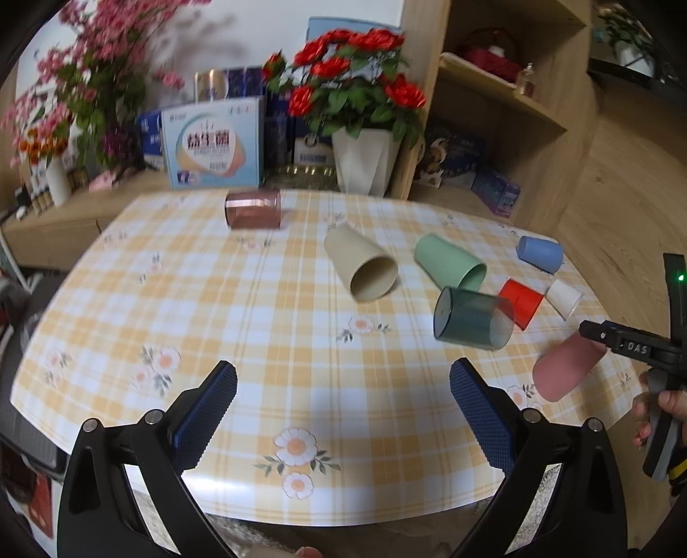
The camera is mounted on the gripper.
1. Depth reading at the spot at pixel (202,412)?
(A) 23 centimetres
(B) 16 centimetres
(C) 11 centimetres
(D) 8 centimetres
(D)
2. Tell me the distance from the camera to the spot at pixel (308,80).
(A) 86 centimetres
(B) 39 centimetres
(B)
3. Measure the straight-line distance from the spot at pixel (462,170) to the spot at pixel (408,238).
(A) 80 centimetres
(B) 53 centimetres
(B)
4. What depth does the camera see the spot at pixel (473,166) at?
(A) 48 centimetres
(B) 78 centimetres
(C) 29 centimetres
(B)
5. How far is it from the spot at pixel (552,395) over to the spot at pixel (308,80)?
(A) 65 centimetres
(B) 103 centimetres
(A)
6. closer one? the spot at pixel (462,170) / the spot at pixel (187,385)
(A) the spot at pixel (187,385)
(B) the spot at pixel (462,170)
(A)
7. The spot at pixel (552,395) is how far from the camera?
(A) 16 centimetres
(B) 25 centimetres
(B)
